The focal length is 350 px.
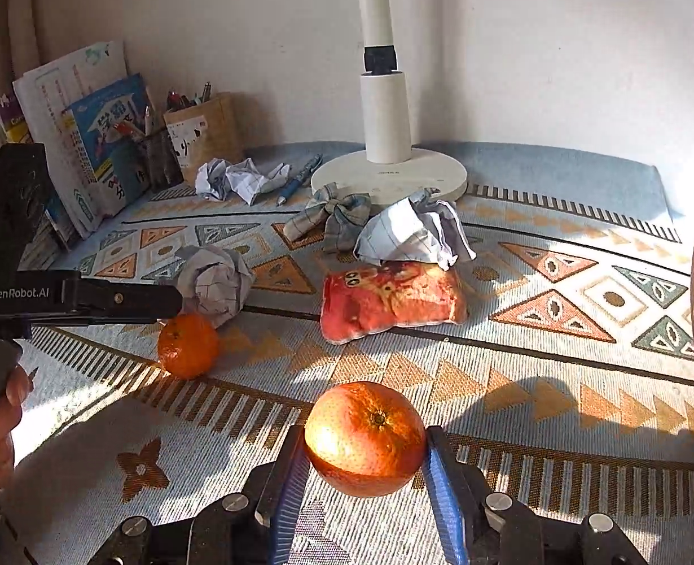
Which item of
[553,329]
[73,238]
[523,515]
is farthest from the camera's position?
[73,238]

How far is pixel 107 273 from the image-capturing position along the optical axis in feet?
1.050

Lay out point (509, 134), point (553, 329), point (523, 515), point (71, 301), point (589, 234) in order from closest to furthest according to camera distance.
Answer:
1. point (523, 515)
2. point (71, 301)
3. point (553, 329)
4. point (589, 234)
5. point (509, 134)

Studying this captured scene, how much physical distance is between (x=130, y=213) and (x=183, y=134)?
152 millimetres

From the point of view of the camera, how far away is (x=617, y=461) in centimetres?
11.2

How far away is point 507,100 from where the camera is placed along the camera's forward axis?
1.094ft

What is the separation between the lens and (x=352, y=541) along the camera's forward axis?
111mm

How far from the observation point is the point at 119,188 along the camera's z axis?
1.526 ft

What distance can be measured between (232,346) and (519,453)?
0.568 ft

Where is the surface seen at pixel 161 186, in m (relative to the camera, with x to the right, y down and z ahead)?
(-0.296, -0.167, 0.492)

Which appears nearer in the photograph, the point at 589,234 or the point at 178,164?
the point at 589,234

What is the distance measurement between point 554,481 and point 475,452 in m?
0.041

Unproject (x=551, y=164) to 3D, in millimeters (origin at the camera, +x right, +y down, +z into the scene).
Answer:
(230, -147, 337)

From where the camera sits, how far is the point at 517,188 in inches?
12.84

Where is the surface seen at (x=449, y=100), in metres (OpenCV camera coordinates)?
(0.116, -0.221, 0.360)

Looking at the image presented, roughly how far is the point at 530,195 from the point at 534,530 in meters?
0.333

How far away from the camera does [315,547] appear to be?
0.111 m

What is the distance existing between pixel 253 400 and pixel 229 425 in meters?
0.019

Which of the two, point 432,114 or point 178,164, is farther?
point 178,164

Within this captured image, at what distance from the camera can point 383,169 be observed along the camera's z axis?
346mm

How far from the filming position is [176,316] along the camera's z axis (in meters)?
0.187

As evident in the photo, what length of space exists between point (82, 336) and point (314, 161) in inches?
12.74

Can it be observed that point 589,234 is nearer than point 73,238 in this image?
Yes
